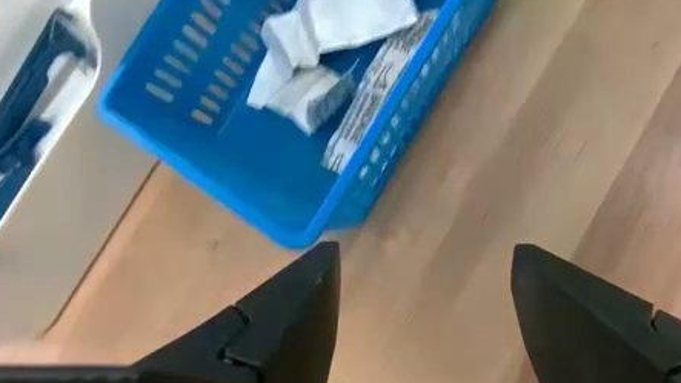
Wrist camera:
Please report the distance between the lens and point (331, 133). 22.3 centimetres
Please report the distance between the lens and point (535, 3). 20.4 centimetres
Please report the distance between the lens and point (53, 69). 28.5 centimetres
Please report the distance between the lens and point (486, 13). 20.4 centimetres
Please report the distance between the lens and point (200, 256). 23.7 centimetres
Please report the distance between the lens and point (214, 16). 21.8 centimetres
